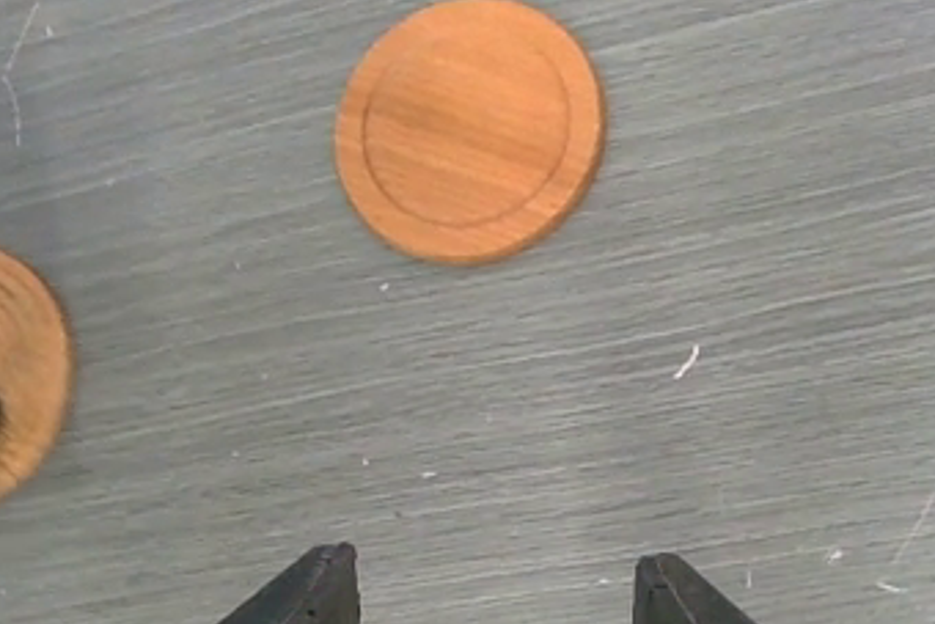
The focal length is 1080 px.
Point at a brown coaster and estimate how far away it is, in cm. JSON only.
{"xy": [471, 127], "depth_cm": 35.1}
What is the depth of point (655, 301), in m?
0.34
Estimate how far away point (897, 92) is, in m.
0.33
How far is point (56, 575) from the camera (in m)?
0.37
